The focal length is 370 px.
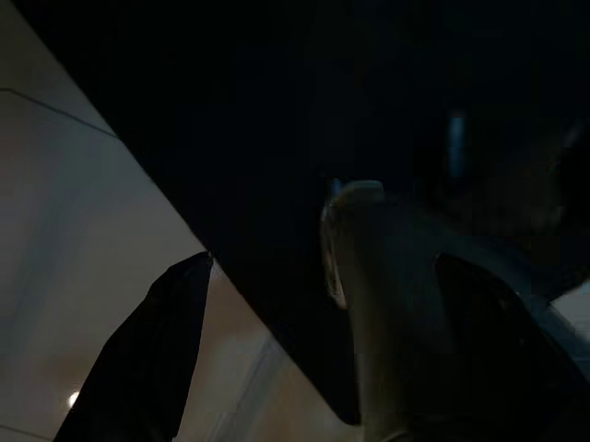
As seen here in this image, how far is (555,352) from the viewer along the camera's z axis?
0.071 m

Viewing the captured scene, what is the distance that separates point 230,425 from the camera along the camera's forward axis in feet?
2.751

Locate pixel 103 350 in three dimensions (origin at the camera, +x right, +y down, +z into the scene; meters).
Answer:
(-0.040, 0.027, 0.076)

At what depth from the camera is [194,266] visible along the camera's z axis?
0.099 m

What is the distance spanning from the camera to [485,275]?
0.092 meters

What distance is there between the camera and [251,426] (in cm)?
83.6

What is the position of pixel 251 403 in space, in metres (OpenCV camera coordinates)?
(-0.099, 0.406, 0.817)

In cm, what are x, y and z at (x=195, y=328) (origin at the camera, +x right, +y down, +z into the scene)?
(-2.6, 2.7, 9.4)

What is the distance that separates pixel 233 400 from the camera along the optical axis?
815mm

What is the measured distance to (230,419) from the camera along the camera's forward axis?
833 mm

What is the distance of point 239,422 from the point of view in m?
0.835

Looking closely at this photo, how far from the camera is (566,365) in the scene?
0.069 metres
